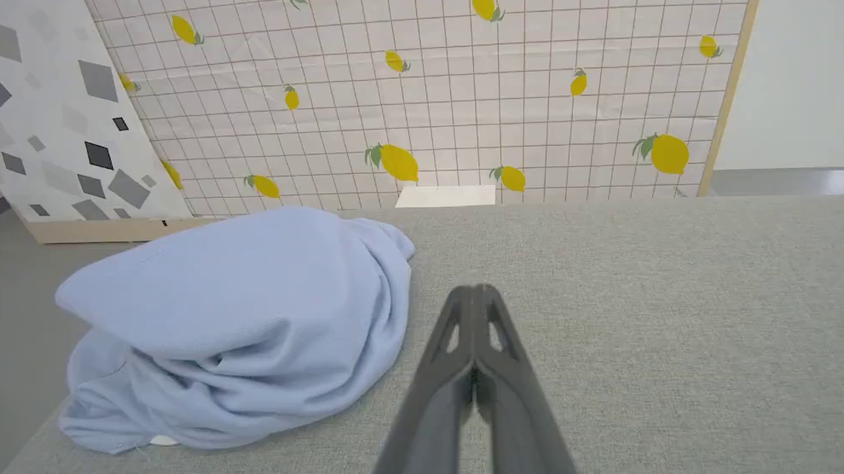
The garment at [245, 312]: how long, in centimeters? Digits only. -> 23.1
Planning a pinch grasp on the garment at [245, 312]: how wide is it, in centimeters? Digits only. -> 13.6
